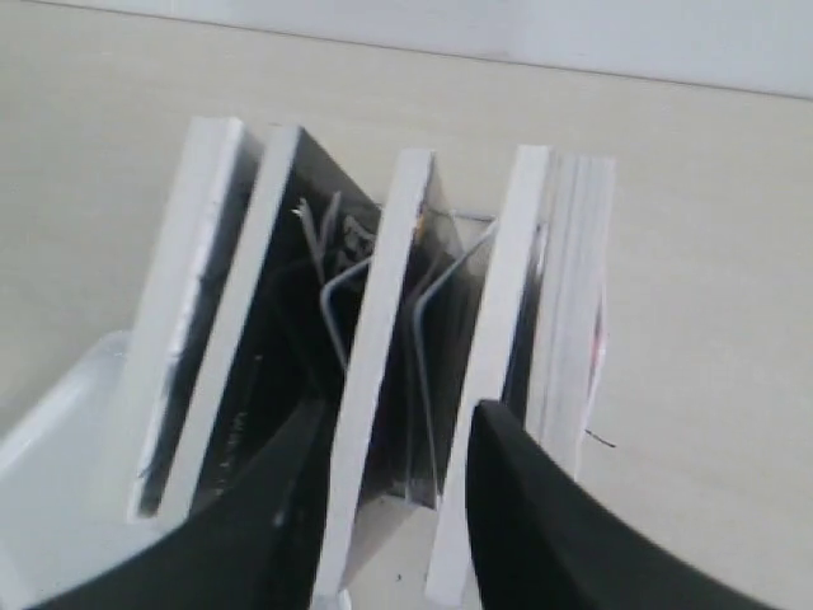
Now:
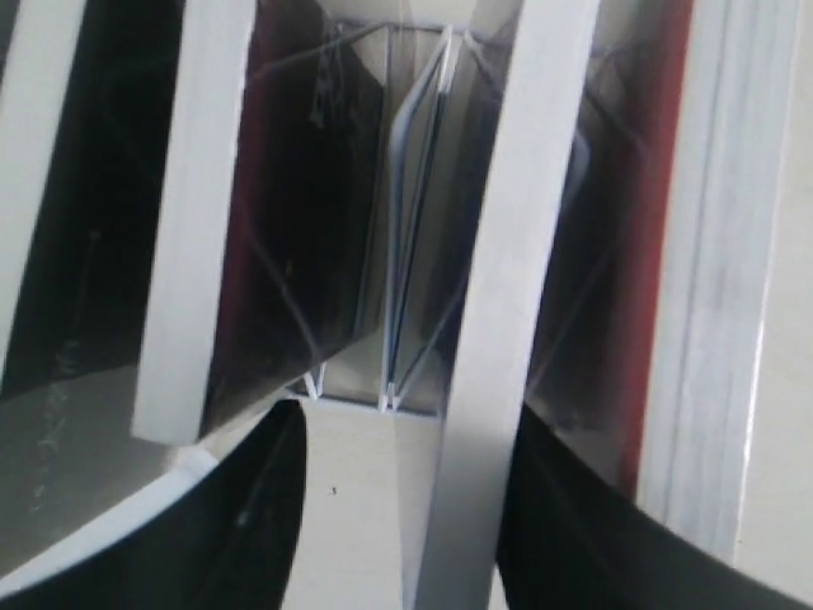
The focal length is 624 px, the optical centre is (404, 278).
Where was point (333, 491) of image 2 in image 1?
[399, 577]
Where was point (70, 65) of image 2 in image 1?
[257, 279]
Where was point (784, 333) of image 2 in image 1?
[784, 472]
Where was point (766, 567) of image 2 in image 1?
out of view
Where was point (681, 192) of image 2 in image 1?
[541, 353]
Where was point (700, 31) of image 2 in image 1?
[553, 273]
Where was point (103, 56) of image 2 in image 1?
[271, 273]
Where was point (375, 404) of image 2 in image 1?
[434, 505]
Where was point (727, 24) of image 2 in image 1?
[567, 271]
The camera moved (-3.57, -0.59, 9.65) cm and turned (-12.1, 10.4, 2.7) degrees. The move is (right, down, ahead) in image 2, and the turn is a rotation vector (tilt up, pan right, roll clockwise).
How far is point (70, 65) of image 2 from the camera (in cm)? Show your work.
In image 1: (257, 279)
Lens distortion: small
Without the rotation = (257, 279) rotated by (12.1, -10.4, -2.7) degrees = (122, 151)
Shift in y = 151 - 65 = 86 px
Pixels from centre = 151 - 278 = -127 px
Depth = (focal length * move down - pixels from centre * move ahead) / shift = (624 * (-0.59) - (-127) * 9.65) / 86 = (-368.16 - (-1225.55)) / 86 = 857.39 / 86 = 10.0 cm
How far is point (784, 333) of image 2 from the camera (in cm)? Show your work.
In image 1: (784, 472)
Lens distortion: small
Without the rotation = (784, 472) rotated by (12.1, -10.4, -2.7) degrees = (637, 311)
Shift in x = 637 - 784 = -147 px
Pixels from centre = 637 - 404 = 233 px
Depth = (focal length * move right - pixels from centre * move ahead) / shift = (624 * (-3.57) - 233 * 9.65) / (-147) = (-2227.68 - 2248.45) / (-147) = -4476.13 / (-147) = 30.4 cm
